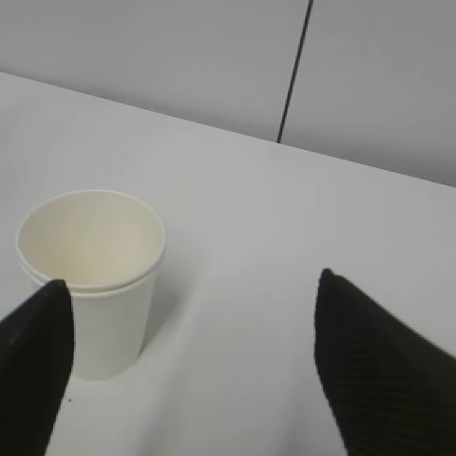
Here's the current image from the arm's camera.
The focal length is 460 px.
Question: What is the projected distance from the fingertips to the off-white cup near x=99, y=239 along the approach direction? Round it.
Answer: 14 centimetres

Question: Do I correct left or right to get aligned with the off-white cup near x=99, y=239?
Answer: left

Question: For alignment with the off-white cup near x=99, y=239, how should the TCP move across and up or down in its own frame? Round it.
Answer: left 5 centimetres and down 5 centimetres

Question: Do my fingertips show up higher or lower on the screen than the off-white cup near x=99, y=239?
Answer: lower

